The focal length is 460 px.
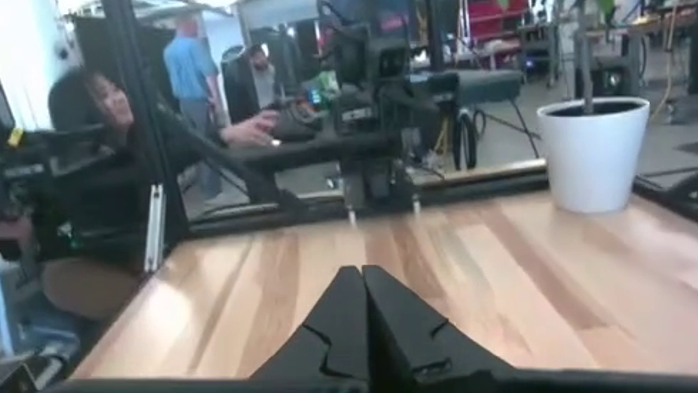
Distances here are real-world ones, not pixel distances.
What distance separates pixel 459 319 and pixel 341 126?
11.48 inches

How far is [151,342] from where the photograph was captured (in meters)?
0.494

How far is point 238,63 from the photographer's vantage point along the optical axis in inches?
75.44

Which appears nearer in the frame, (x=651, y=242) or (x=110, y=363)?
(x=110, y=363)

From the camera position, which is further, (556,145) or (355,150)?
(355,150)

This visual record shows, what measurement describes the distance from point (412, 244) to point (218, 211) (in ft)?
1.298

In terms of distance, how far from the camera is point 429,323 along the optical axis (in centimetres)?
7.6

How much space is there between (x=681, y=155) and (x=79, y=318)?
162.65 inches

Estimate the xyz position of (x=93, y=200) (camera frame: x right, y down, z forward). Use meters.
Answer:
(-0.482, 0.006, 0.831)

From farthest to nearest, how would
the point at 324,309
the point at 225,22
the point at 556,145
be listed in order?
the point at 225,22
the point at 556,145
the point at 324,309

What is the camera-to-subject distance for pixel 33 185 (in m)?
0.754

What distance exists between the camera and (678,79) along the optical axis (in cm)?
500.5

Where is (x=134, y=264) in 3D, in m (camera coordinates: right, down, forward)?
(-0.421, 0.133, 0.871)

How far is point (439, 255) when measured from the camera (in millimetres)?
606

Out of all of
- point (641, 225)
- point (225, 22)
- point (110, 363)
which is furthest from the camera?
point (225, 22)

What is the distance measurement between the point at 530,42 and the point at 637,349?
4.804m

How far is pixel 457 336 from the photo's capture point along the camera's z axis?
0.231ft

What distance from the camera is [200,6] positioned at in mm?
4032

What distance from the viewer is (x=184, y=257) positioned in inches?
28.47

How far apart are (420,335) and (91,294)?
4.097 ft

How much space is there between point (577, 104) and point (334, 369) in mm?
746

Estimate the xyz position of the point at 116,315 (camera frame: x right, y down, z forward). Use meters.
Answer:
(-0.300, 0.153, 0.567)
